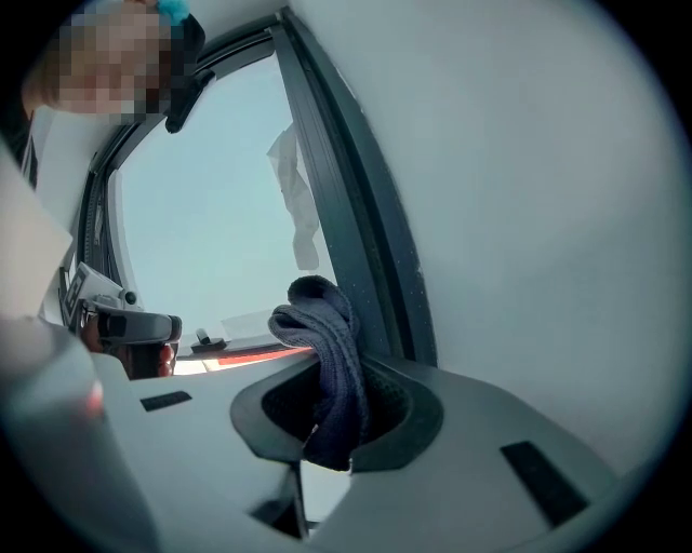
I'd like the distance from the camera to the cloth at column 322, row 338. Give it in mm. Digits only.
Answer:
93
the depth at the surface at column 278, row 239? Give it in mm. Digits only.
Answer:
314
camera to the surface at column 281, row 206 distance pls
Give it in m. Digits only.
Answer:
0.301
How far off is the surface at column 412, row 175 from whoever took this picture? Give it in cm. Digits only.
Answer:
8.9
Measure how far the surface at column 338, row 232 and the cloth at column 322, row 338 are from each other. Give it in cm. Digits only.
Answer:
8.0
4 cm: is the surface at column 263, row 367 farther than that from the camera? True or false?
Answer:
True
